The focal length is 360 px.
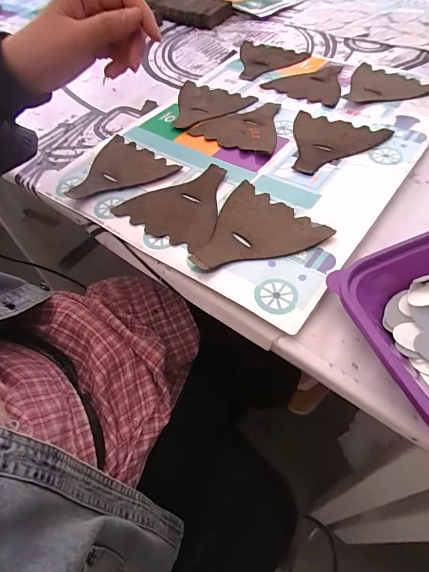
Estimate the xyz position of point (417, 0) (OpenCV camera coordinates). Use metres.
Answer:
(0.437, -0.616, 0.768)

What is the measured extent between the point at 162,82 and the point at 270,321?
526 millimetres

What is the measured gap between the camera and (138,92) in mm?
610

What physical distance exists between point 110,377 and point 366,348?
11.30 inches

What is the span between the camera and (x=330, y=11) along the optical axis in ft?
2.449

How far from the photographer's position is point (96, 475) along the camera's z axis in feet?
1.074

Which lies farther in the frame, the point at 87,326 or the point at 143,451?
the point at 87,326

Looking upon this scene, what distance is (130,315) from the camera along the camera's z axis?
0.468 meters

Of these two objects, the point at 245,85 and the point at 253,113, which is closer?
the point at 253,113

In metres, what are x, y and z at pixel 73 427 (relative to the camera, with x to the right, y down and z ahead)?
(-0.144, 0.144, 0.363)

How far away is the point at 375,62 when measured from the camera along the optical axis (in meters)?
0.599

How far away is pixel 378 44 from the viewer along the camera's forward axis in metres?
0.635

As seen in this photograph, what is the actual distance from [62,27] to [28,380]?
31.8 cm

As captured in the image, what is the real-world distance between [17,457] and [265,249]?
27.2cm

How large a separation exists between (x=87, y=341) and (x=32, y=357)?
0.063 metres

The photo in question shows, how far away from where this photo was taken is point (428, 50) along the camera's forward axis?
60.8cm

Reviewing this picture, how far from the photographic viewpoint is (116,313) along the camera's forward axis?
1.521ft

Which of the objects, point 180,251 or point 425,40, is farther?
point 425,40

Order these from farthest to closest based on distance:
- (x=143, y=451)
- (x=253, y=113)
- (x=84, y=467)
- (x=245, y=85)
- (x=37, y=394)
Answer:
1. (x=245, y=85)
2. (x=253, y=113)
3. (x=143, y=451)
4. (x=37, y=394)
5. (x=84, y=467)

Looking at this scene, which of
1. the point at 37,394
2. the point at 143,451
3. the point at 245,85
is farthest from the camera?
the point at 245,85

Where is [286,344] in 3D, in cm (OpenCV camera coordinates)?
(6.3, 5.2, 31.3)

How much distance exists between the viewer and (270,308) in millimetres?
327

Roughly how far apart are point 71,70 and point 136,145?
0.193 metres
